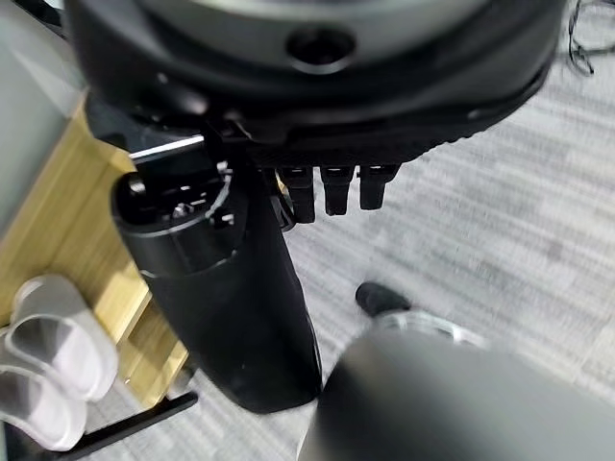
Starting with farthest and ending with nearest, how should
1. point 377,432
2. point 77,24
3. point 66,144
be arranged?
point 66,144, point 377,432, point 77,24

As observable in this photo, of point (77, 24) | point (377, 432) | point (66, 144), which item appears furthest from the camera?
point (66, 144)

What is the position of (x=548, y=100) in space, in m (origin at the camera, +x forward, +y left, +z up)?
(0.564, -0.469, 0.271)

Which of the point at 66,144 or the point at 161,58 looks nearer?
the point at 161,58

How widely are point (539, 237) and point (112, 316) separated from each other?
2.349ft

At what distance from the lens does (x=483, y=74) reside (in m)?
0.048

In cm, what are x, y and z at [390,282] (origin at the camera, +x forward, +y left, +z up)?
(58.9, -16.9, -8.8)

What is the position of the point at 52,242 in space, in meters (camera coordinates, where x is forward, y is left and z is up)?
(0.483, 0.426, -0.005)

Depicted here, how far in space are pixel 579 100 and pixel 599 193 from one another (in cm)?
18.2

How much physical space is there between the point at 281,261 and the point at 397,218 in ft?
1.870

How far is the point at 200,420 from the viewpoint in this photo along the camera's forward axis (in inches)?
25.56

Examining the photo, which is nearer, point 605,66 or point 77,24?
point 77,24

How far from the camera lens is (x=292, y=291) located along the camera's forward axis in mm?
83

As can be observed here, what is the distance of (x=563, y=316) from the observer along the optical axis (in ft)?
1.652

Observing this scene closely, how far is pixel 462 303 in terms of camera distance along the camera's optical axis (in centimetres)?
55.8

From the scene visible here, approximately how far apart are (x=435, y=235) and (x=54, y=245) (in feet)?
2.262

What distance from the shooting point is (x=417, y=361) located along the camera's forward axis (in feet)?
0.294

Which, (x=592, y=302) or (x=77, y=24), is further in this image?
(x=592, y=302)

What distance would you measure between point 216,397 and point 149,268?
0.701 meters

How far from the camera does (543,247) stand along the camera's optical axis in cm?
53.1

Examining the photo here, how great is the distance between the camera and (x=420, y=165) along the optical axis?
61.9 centimetres

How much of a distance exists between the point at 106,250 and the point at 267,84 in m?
0.485

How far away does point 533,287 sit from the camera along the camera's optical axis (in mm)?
526
